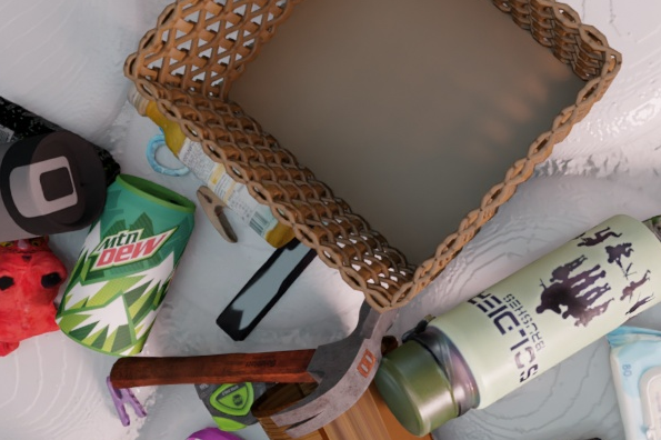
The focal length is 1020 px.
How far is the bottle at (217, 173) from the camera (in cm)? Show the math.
Edges: (130, 100), (287, 245)
True span: about 18.2 cm
Span in pixels = sqrt((287 - 130)^2 + (245 - 100)^2) = 214 px
Distance from the camera = focal length * true span / span in pixels = 1020 * 18.2 / 214 = 86.7 cm
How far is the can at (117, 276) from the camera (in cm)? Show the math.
Edges: (160, 184), (90, 349)
True span: about 15.7 cm
Span in pixels = sqrt((160 - 90)^2 + (349 - 184)^2) = 179 px
Distance from the camera = focal length * true span / span in pixels = 1020 * 15.7 / 179 = 89.5 cm
